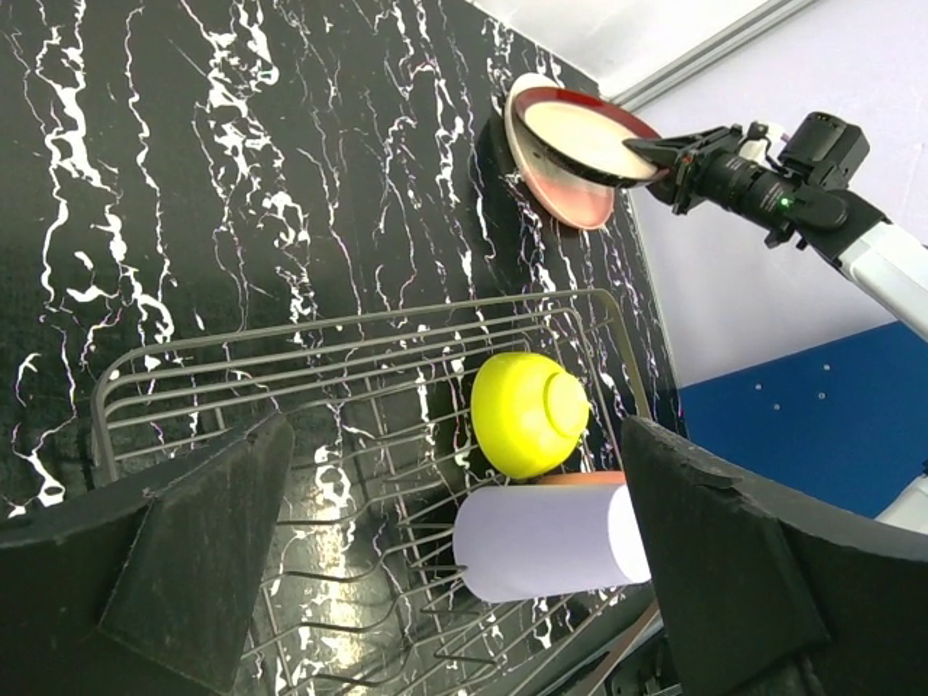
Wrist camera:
camera to the bowl @ [529, 406] distance pls
Tell me briefly. Answer: The bowl @ [529, 406] sits about 44.5 cm away.
from the fingertips, is the dish rack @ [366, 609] under 47 cm away
Answer yes or no. Answer: Yes.
With respect to the gripper, is the bowl @ [529, 406] located on the left or on the right? Tell me briefly. Answer: The answer is right.
